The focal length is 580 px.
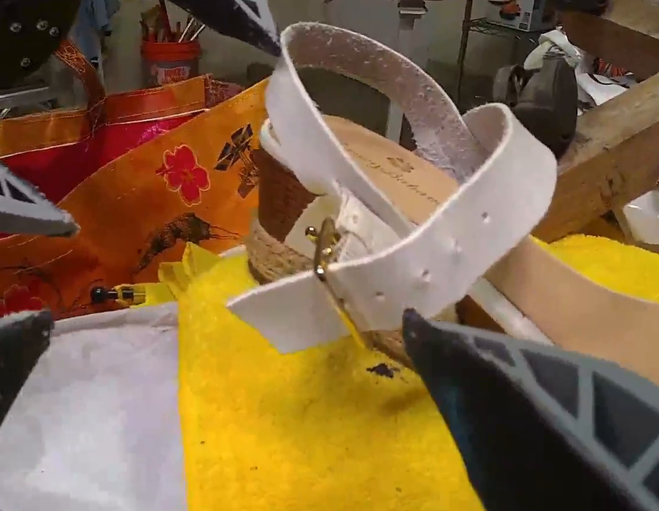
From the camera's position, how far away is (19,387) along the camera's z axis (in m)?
0.092

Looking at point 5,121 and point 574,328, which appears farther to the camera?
point 5,121

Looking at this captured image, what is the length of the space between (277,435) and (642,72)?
14.03 inches

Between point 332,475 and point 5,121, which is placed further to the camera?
point 5,121

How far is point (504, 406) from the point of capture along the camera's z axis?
0.091m

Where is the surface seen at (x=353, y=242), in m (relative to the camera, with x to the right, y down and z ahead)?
(0.007, -0.003, 0.153)

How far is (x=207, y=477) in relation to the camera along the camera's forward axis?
17.3 cm

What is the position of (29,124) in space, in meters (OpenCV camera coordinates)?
(-0.235, -0.100, 0.414)

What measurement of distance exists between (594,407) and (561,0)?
0.400 meters

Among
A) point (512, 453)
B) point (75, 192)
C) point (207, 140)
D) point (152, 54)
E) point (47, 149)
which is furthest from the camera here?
point (152, 54)

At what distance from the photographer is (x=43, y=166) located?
0.421 meters

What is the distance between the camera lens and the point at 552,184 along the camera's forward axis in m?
0.161

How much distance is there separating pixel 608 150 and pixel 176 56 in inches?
105.40

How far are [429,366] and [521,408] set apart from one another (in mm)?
26

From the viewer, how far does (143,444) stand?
0.185m

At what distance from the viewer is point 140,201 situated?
1.055 feet

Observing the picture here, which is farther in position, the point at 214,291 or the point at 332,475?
the point at 214,291

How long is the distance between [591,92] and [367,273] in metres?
0.326

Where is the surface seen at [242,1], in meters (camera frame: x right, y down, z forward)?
(-0.025, -0.079, 0.169)

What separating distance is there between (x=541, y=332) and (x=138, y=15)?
2992 millimetres

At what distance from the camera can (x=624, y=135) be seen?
1.001ft

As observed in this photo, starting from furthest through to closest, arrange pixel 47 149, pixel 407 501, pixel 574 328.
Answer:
pixel 47 149
pixel 574 328
pixel 407 501

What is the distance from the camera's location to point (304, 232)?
0.211 m
